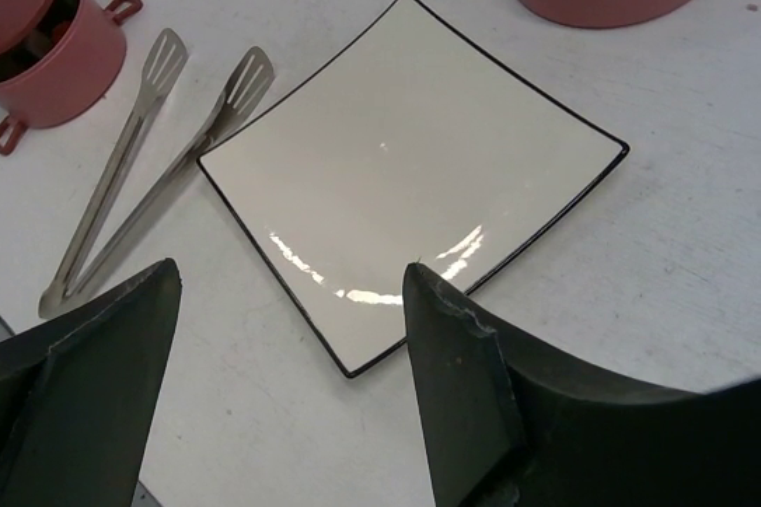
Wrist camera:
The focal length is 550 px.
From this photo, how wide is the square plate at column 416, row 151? About 21.3 cm
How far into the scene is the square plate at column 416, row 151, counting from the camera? About 37.7 cm
